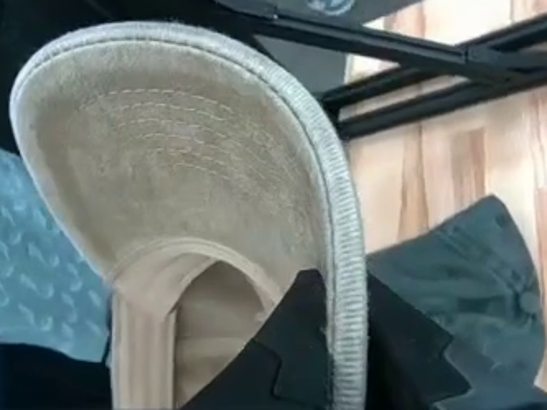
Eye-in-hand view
what depth is the brim near (182, 162) at
[centimeters] Tell me briefly.
Answer: The brim near (182, 162) sits 15.4 cm from the camera.
closer to camera: pixel (455, 384) or pixel (488, 292)? Answer in a sentence.
Answer: Measured from the camera, the closer of pixel (455, 384) and pixel (488, 292) is pixel (455, 384).
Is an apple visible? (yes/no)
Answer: No
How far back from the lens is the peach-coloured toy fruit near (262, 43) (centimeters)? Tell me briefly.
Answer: I can't spot any peach-coloured toy fruit.
Give the depth of pixel (279, 358) relative to the camera. [centimeters] Tell me briefly.
Answer: The camera is separated from pixel (279, 358) by 6.9 cm.
